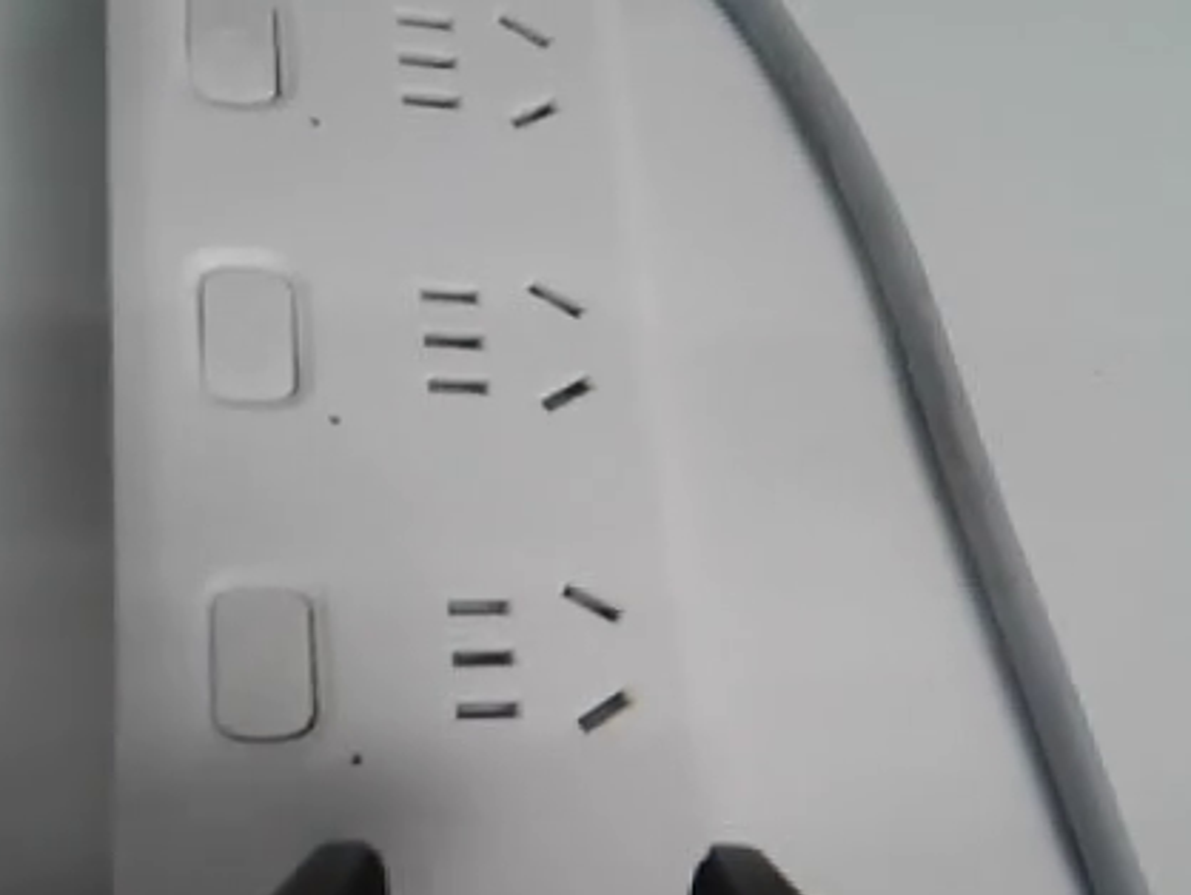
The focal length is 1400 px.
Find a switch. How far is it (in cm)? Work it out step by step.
Pixel: (249, 306)
Endpoints: (249, 269), (249, 403)
Apparent size = 403 − 269 = 134 px
Physical size ≈ 1.7 cm
Distance from the camera = focal length × physical size / apparent size = 1400 × 1.7 / 134 = 17.8 cm
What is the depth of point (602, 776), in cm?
17.1
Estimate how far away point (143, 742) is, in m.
0.159
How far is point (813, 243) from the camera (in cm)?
24.1
